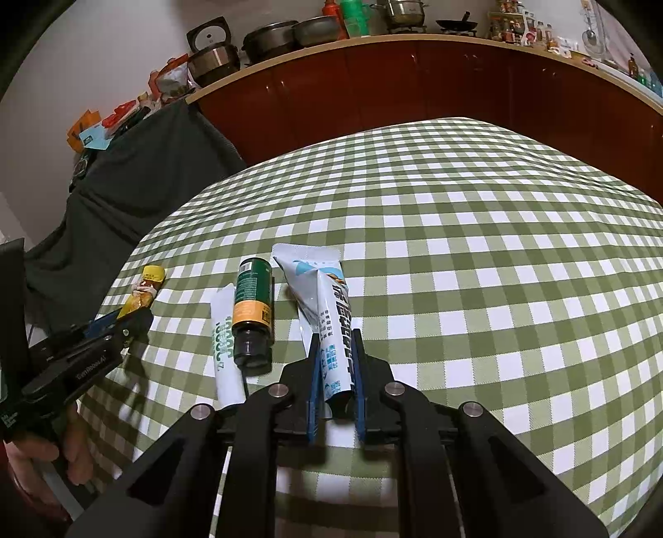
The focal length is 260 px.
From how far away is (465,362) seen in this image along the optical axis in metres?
0.109

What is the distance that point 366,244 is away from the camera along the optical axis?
6.80 inches

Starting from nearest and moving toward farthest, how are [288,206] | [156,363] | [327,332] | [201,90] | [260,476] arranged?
[260,476], [327,332], [156,363], [288,206], [201,90]

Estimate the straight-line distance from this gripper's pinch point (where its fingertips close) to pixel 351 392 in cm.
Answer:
3.9

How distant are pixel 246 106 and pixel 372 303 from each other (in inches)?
45.85

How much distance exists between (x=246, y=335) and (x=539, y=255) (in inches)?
7.57

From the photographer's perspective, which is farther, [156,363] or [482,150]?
[482,150]

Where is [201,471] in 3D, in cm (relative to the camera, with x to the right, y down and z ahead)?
(-3.5, 5.0, 4.5)

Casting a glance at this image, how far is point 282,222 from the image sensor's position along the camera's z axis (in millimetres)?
208

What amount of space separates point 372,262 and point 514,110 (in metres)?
1.791

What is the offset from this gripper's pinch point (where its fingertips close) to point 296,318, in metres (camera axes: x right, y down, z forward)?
(-0.025, -0.013, 0.021)

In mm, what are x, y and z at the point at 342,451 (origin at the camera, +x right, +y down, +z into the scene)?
(3, 78, 96)

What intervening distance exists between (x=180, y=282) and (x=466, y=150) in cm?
35.4

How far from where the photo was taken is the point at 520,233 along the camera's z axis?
147mm

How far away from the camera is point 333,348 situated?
10.4 cm

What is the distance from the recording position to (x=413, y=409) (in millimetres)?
67

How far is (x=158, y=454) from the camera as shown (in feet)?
0.144

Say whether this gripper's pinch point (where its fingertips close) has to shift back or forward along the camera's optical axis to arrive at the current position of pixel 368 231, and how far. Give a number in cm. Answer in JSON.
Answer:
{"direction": "forward", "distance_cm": 5.0}

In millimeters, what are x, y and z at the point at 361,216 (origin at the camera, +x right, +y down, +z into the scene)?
(20, -48, 190)

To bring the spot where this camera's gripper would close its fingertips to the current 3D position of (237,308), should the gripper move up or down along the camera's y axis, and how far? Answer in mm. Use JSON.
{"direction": "up", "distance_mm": 20}

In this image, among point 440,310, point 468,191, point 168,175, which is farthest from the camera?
point 168,175

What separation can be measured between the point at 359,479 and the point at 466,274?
126 mm

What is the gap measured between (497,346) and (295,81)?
1208 millimetres

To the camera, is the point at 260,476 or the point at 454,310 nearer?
the point at 260,476

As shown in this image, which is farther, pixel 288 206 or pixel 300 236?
pixel 288 206

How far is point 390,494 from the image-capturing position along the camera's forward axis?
7.8 centimetres

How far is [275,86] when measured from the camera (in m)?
0.859
